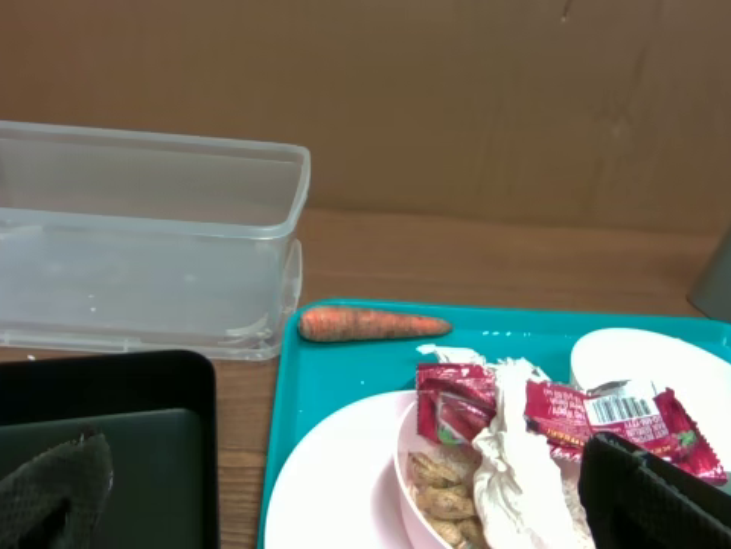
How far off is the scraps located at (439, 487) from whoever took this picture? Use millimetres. Roughly 251mm.
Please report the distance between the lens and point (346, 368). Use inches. About 14.1in.
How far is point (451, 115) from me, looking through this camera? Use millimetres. Close to 568mm.
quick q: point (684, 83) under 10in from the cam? No.
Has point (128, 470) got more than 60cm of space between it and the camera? No.
